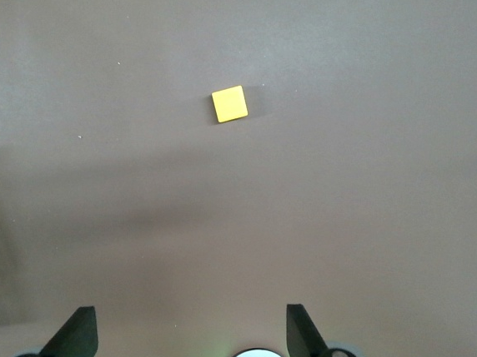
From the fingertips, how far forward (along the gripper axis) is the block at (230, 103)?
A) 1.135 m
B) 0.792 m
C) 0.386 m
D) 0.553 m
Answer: C
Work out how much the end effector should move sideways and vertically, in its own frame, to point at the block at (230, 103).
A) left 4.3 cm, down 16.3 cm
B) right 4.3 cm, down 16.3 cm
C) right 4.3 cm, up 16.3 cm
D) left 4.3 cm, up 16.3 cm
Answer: C
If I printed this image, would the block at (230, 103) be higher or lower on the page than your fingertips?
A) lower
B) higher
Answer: B
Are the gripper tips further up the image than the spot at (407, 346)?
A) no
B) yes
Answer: B
